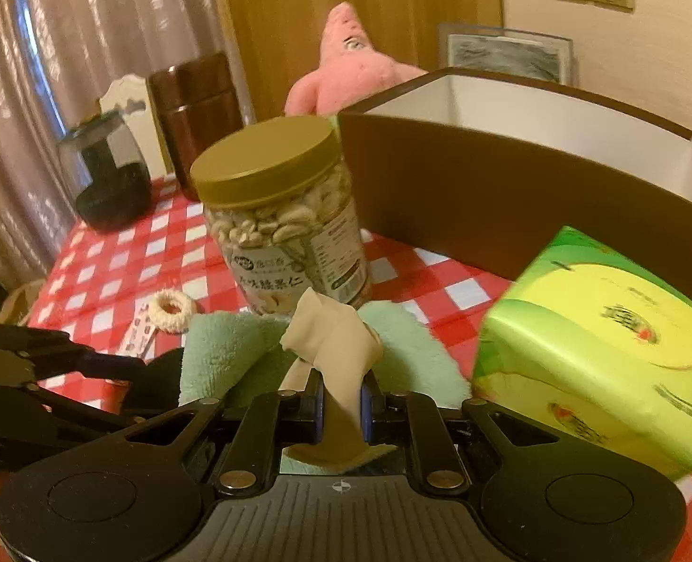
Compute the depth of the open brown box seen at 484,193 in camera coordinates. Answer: Estimated at 23.4 centimetres.
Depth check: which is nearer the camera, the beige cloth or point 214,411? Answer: Should be point 214,411.
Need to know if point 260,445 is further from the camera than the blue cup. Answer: There isn't a blue cup in this view.
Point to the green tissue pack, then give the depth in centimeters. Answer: 602,344, 12.3 centimetres
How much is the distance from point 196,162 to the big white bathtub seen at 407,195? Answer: I don't see any big white bathtub in this image.
